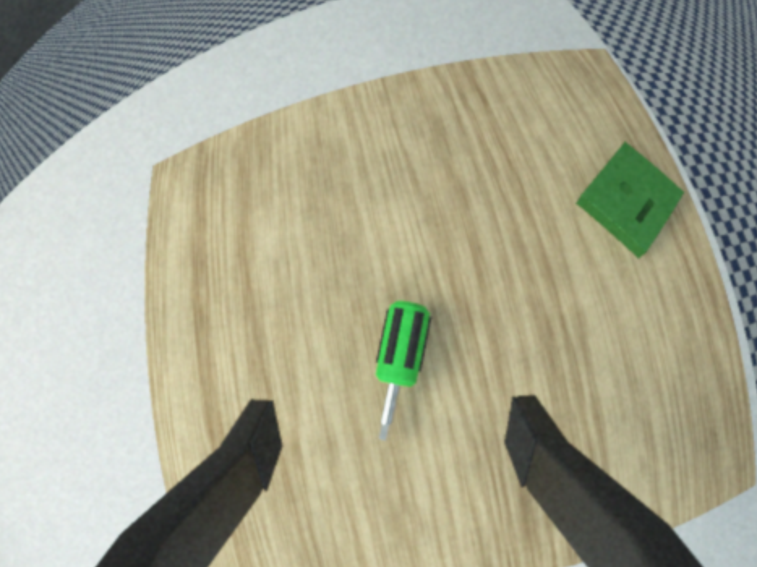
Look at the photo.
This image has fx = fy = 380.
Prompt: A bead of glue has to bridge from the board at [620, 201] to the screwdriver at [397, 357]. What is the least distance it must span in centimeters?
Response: approx. 12.8 centimetres

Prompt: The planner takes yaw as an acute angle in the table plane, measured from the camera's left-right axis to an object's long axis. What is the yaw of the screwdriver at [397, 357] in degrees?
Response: approx. 78°

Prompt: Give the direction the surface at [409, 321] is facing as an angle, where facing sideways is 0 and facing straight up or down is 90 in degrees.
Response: approx. 82°

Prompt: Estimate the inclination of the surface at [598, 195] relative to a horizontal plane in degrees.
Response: approx. 1°

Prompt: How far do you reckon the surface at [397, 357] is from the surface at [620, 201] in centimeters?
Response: approx. 17.8 centimetres

